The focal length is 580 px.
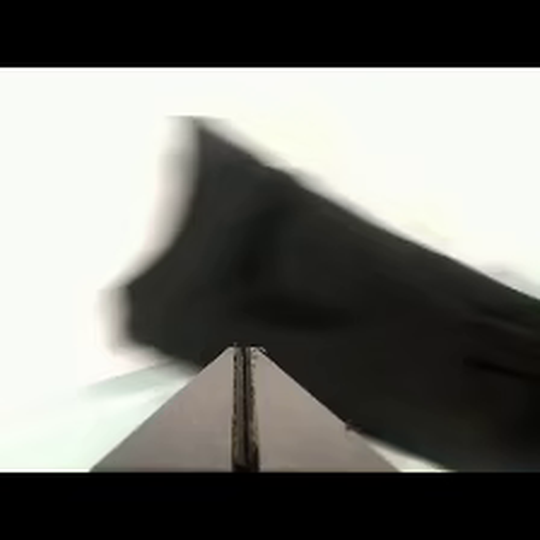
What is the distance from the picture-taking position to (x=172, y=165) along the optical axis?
1.314ft

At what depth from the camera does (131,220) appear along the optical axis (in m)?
0.392

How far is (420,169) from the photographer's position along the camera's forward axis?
46.6cm

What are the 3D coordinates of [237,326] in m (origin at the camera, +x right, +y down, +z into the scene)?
(-0.010, 0.034, 0.416)

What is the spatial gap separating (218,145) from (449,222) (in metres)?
0.203

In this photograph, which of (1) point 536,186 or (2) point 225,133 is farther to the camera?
(1) point 536,186

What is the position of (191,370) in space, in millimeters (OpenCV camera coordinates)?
(-42, 64, 406)

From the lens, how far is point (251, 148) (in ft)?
1.376

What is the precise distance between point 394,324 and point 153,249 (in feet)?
0.631

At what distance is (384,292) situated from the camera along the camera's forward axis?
44.6cm

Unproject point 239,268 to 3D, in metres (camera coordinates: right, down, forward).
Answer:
(-0.008, -0.008, 0.417)

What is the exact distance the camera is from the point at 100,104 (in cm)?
38.4

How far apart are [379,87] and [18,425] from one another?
35.8cm

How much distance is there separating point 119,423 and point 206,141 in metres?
0.204

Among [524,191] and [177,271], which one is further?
[524,191]

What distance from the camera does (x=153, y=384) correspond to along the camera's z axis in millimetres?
398

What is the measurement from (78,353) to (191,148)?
0.160 meters

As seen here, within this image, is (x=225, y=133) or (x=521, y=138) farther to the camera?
(x=521, y=138)

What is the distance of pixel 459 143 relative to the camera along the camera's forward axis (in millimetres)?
478

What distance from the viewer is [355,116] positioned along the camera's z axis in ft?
1.463

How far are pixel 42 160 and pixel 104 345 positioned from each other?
0.419 ft
